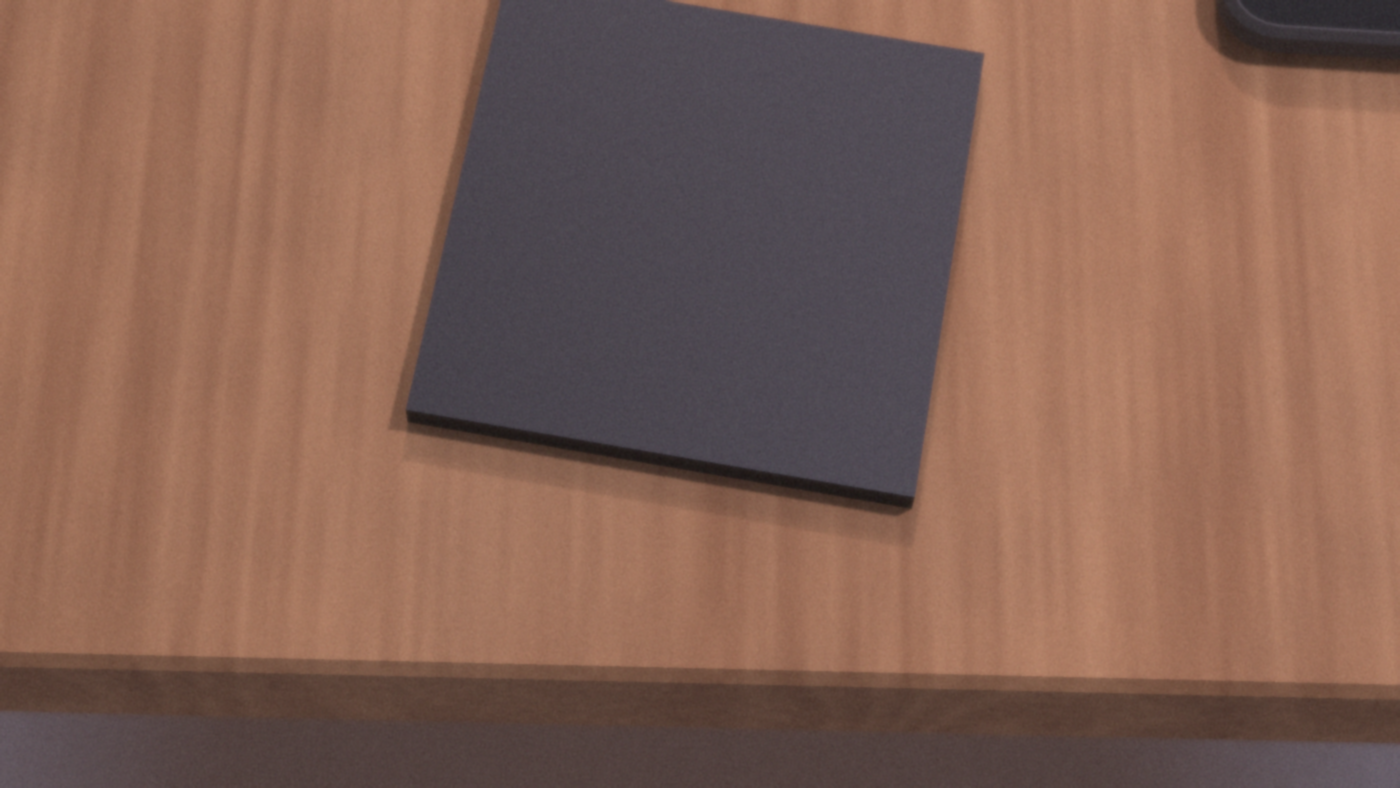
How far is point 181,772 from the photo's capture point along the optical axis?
139.7cm

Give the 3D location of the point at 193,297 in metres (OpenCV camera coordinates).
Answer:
(-0.089, -0.017, 0.541)

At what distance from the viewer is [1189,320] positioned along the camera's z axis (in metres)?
0.55

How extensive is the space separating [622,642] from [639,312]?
2.32 inches

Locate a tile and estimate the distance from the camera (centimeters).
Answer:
(703, 244), 54.2 centimeters

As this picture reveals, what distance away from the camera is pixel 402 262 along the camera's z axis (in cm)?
54.5

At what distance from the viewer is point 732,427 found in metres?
0.53

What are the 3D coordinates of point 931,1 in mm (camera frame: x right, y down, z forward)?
(43, -72, 570)

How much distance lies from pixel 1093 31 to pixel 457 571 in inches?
6.14

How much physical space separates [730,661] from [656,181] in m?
0.09

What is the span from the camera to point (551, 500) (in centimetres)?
52.8

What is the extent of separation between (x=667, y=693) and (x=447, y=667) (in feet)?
0.12

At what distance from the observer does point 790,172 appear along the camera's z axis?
54.8 centimetres

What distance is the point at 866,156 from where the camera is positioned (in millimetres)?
550

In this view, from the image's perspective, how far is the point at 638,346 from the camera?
534 millimetres
